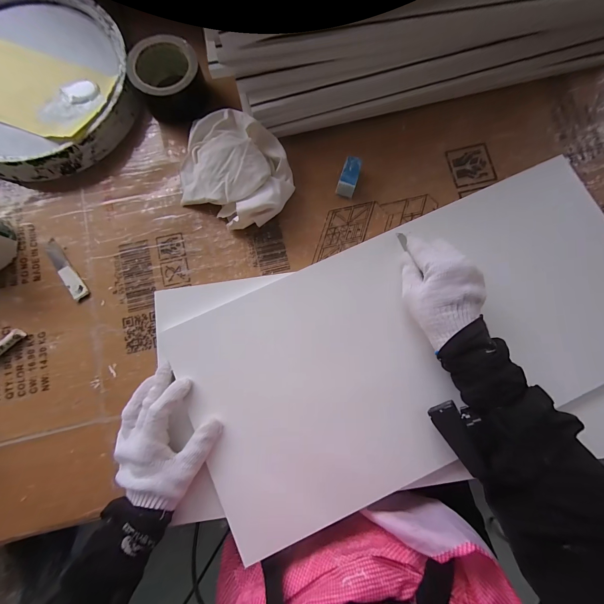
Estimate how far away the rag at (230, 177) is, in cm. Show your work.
Edge pixels: (234, 109), (234, 230)
Physical span across the view ~ 17.4 cm
Span in pixels = 230 - 109 = 121 px
Focal length ~ 270 px
Distance from the camera = focal length * physical span / span in pixels = 270 * 17.4 / 121 = 38.8 cm
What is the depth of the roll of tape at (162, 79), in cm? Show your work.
Edge pixels: (168, 34), (168, 124)
Physical span across the view ~ 13.7 cm
Span in pixels = 124 - 34 = 90 px
Distance from the camera = focal length * physical span / span in pixels = 270 * 13.7 / 90 = 41.1 cm
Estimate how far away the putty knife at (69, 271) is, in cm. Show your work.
Edge pixels: (47, 241), (84, 299)
Physical span across the view ~ 9.6 cm
Span in pixels = sqrt((84 - 47)**2 + (299 - 241)**2) = 69 px
Distance from the camera = focal length * physical span / span in pixels = 270 * 9.6 / 69 = 37.6 cm
